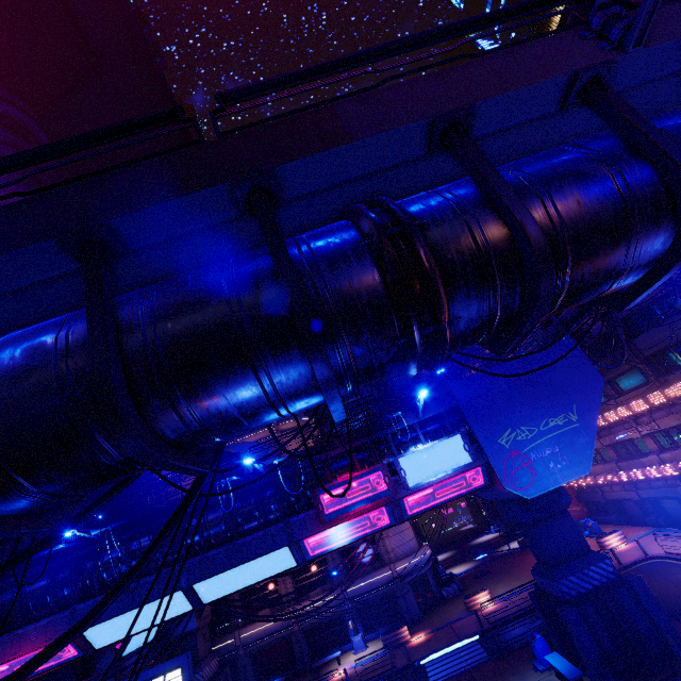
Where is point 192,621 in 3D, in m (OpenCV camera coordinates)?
(-12.15, 23.04, 27.88)

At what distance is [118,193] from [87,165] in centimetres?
6605

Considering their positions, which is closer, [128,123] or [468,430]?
[128,123]

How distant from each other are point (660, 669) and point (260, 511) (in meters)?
17.3

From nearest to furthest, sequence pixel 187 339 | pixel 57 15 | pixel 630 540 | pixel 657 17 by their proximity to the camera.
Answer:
pixel 187 339 < pixel 657 17 < pixel 630 540 < pixel 57 15

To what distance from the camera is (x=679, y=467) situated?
24.1m

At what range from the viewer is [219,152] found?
126 inches

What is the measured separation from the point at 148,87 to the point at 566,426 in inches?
2474

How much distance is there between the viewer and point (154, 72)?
1911 inches

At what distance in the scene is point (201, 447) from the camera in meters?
3.31

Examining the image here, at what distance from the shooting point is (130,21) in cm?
4384

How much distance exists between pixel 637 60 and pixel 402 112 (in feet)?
8.21

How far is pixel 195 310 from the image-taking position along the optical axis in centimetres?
281

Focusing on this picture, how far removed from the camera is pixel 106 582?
15805 mm

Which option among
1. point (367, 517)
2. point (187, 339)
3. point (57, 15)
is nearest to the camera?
point (187, 339)

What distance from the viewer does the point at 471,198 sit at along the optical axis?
3088 millimetres

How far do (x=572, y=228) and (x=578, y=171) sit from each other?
0.58 metres

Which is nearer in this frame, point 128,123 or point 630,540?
point 128,123

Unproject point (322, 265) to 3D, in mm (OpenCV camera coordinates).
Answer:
(-149, -638, 2896)

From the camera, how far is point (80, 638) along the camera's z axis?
48.8 ft

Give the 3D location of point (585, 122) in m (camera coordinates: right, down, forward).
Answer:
(2.88, -2.55, 3.99)

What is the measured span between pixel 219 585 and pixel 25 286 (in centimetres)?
1719
